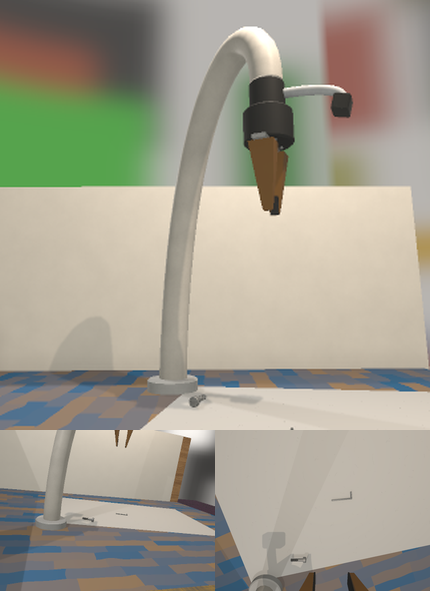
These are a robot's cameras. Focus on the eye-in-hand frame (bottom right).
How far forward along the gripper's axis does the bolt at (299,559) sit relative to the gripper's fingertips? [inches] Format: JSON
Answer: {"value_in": 10.1}
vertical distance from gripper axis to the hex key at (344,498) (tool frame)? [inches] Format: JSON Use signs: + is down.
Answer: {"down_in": -0.9}
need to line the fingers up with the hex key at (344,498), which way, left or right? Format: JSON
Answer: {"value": "right"}
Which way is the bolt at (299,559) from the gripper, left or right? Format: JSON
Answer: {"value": "left"}
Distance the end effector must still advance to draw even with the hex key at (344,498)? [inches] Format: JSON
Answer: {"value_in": 10.5}
